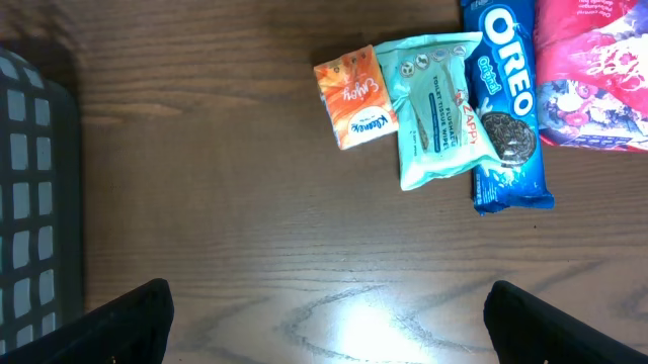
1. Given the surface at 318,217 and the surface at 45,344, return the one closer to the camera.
the surface at 45,344
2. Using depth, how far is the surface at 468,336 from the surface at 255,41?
Best guess: 33.7 cm.
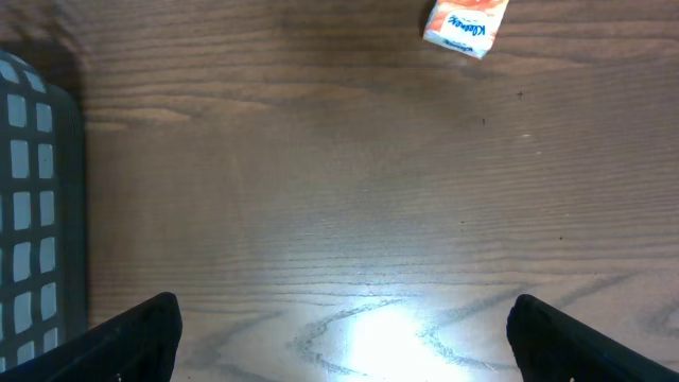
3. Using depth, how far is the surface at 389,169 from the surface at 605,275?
Best guess: 20.8 cm.
